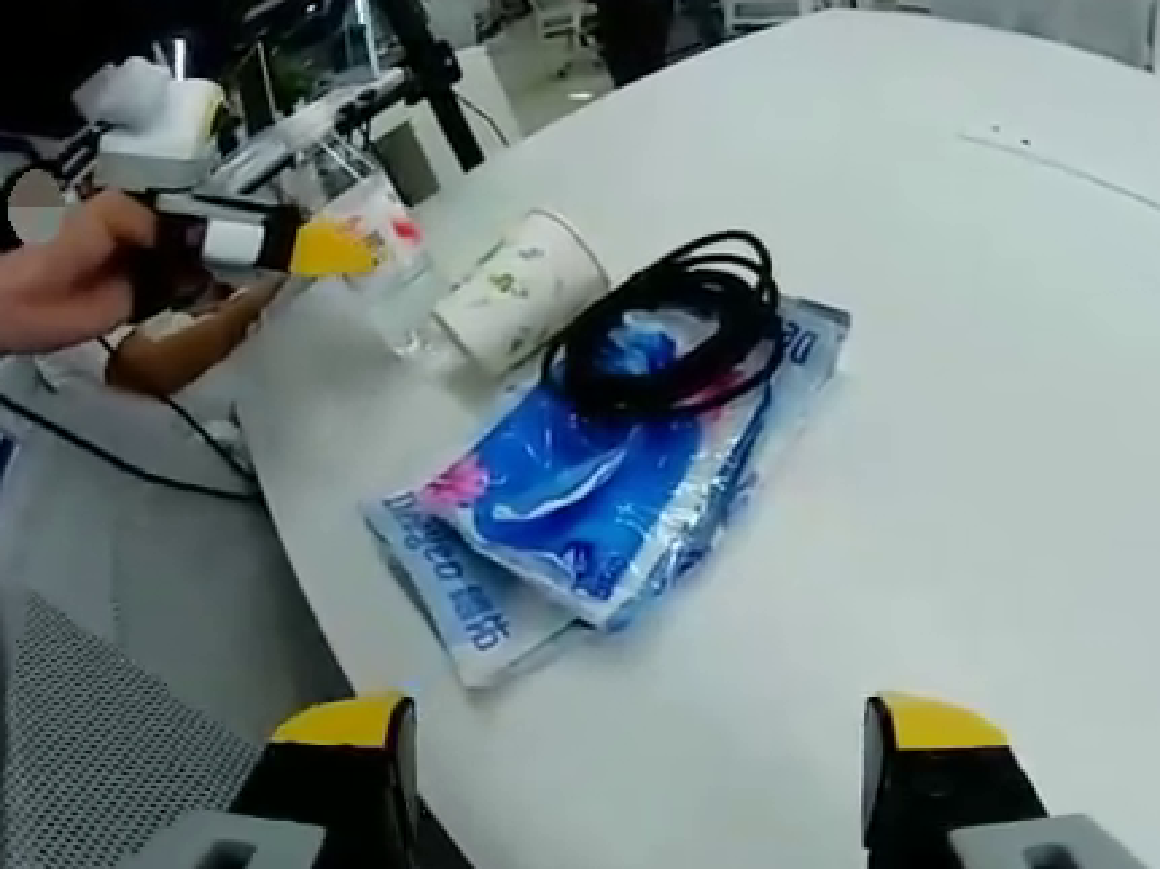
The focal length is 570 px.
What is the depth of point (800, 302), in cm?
23.9
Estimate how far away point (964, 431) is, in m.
0.206
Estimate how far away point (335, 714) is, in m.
0.090
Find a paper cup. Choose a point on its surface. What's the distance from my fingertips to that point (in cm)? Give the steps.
Where the fingertips would meet: pixel (670, 681), depth ≈ 12.8 cm
Paper cup: pixel (539, 275), depth ≈ 27.9 cm
Ahead = object depth − fingertip depth = 27.9 − 12.8 = 15.1 cm
Right of the fingertips ≈ -5.4 cm
Down from the fingertips ≈ -14.4 cm
Straight-line distance = √(ahead² + right² + down²) = √(15.1² + (-5.4)² + (-14.4)²) = 21.6 cm
